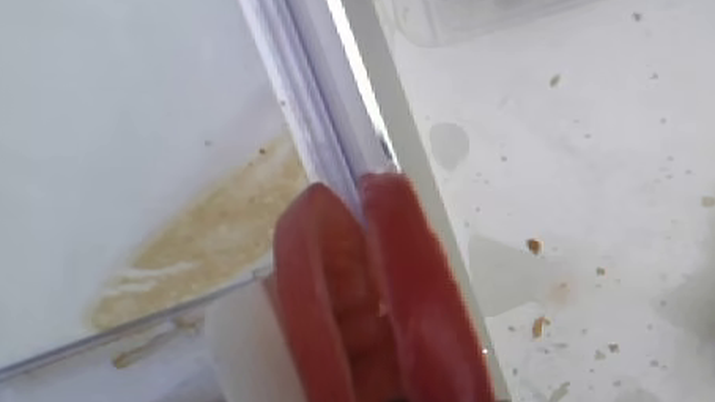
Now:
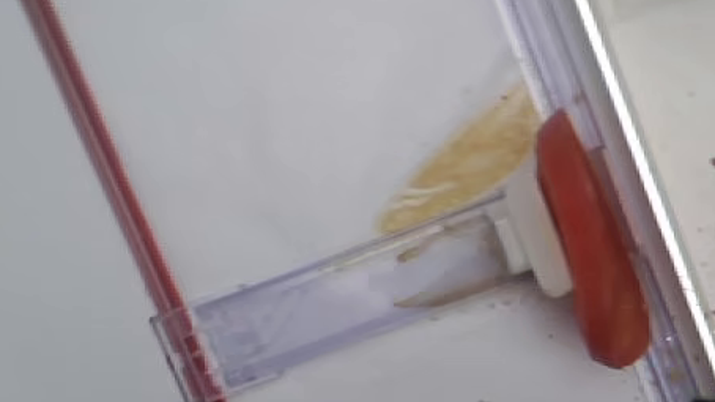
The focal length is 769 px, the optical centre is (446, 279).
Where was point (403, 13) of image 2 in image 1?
[116, 31]
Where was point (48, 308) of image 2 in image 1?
out of view
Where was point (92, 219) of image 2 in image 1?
out of view
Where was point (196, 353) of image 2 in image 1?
out of view
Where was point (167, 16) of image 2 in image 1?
out of view
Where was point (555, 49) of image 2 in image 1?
[326, 92]
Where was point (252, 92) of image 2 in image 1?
out of view
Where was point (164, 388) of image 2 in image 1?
out of view
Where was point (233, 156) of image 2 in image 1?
out of view
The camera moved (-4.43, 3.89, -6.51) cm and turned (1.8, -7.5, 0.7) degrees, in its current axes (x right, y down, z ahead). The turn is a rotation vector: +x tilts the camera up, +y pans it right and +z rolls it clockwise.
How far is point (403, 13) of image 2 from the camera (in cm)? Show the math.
Same point in image 1: (116, 31)
Lens distortion: small
Without the rotation = (116, 31) rotated by (-1.8, 7.5, -0.7) degrees = (229, 71)
Parallax in x = 229 - 403 = -174 px
Pixels from centre = 229 - 446 = -217 px
Depth = (focal length * move right - pixels from centre * move ahead) / parallax = (769 * (-4.43) - (-217) * (-6.51)) / (-174) = (-3406.67 - 1412.67) / (-174) = -4819.34 / (-174) = 27.7 cm
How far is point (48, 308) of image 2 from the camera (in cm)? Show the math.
Same point in image 1: out of view, so can't triangulate
Depth by eye: about 30.1 cm
